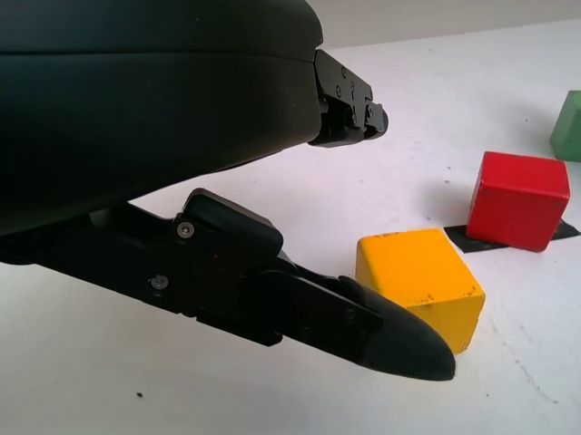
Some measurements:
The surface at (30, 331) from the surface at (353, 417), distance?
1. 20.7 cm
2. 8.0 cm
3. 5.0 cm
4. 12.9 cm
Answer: 1
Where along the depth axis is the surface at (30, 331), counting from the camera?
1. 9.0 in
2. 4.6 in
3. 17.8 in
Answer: 1
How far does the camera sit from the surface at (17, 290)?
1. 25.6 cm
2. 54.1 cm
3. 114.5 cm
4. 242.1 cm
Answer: 1
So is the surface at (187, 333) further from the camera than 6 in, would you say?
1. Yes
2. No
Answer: 1
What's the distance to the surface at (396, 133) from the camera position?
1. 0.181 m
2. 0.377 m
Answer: 2
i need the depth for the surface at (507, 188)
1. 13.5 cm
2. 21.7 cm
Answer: 2
